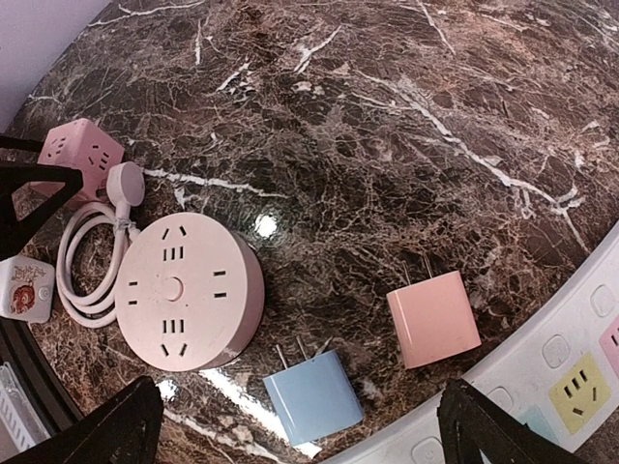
* **distance camera to point (401, 87):** 23.0 cm.
* **depth of point (99, 77):** 34.2 cm.
* **measured depth of point (555, 187):** 18.0 cm.
* **point (447, 311) distance from lens:** 15.4 cm.
* **nearer to lens (point (103, 20) / point (101, 143)):** Point (101, 143).
* **lens-to-point (403, 31) distance:** 24.8 cm.
* **est. distance point (447, 311) to point (401, 87):** 17.0 cm.
